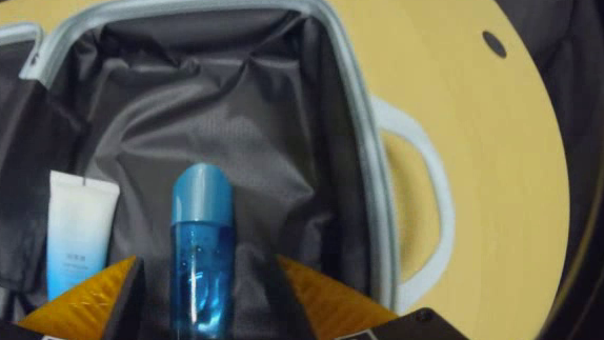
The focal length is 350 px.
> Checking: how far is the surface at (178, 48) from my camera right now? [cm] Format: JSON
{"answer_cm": 26.3}
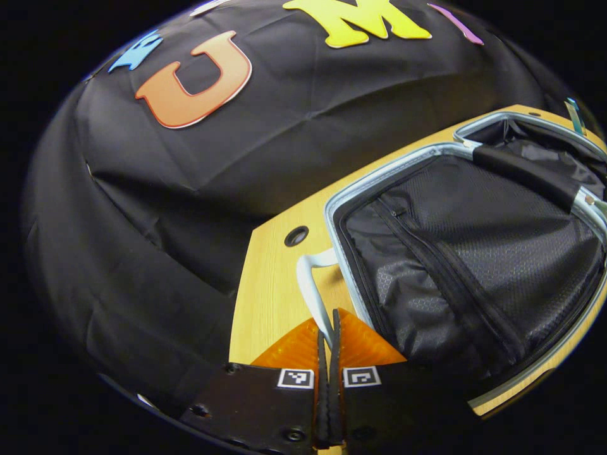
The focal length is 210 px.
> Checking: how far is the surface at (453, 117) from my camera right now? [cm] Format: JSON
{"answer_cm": 36.2}
